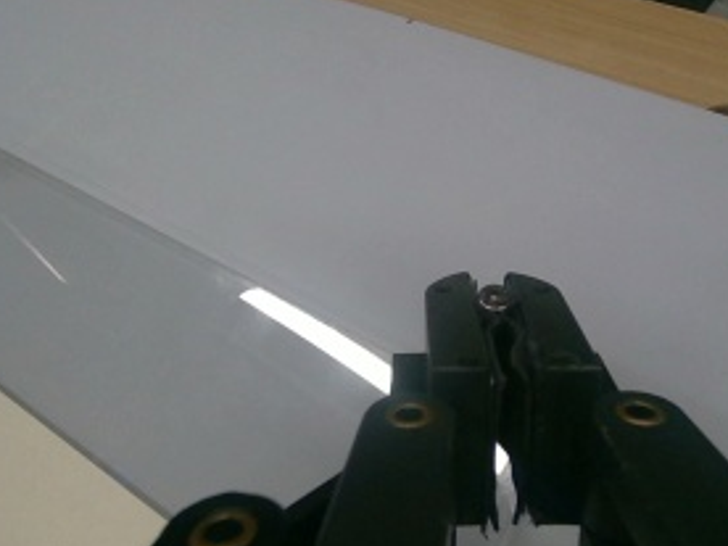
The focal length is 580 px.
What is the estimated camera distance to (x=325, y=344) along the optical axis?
0.561ft

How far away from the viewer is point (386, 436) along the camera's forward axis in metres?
0.07

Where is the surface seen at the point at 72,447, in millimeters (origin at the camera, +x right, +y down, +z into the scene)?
(-78, 47, 165)

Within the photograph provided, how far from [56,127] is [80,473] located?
154 mm

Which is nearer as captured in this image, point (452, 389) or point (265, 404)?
point (452, 389)

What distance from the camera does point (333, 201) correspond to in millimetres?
205

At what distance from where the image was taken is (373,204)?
201mm

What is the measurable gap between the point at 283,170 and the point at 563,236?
4.10 inches

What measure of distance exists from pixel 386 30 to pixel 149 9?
125 mm

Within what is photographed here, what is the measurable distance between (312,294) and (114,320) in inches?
2.44

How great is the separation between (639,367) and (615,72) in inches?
6.37

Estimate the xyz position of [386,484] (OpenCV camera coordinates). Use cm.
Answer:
(0.2, 2.2, 6.0)

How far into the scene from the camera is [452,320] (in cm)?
9.0

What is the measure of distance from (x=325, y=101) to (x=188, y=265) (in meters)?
0.09

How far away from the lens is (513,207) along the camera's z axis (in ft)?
0.62

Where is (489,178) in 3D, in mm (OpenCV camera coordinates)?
(45, -34, 200)

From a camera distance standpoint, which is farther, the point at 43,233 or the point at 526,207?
the point at 43,233

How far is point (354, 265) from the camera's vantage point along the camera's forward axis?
0.19m

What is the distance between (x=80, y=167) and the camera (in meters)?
0.24

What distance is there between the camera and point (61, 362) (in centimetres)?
18.2

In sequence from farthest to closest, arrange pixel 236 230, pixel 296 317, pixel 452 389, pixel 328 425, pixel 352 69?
pixel 352 69 > pixel 236 230 > pixel 296 317 > pixel 328 425 > pixel 452 389

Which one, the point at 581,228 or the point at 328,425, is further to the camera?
the point at 581,228

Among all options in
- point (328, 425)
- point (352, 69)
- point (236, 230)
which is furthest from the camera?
point (352, 69)
